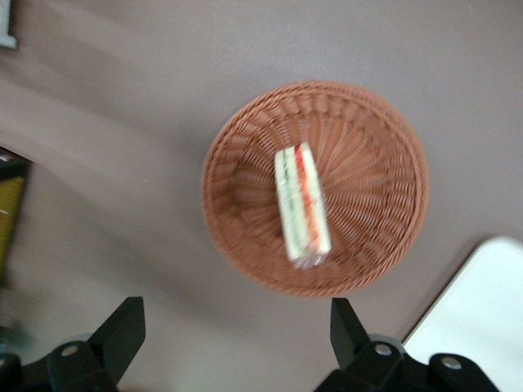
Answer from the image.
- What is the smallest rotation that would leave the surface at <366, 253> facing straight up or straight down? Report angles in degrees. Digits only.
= 57
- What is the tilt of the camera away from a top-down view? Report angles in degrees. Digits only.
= 17
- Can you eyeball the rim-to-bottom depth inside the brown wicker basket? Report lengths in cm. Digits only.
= 4
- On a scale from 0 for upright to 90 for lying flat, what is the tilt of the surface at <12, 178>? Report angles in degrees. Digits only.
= 5
